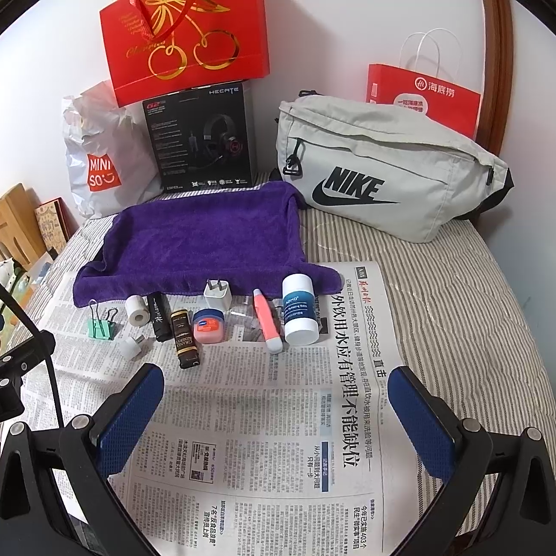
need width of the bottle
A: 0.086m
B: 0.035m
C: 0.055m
B
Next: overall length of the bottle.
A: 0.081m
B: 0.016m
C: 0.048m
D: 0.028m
A
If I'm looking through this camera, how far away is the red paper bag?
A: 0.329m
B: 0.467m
A
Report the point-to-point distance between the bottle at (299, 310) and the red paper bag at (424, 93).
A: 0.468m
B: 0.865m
A
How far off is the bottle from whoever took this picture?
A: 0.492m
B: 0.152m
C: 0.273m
C
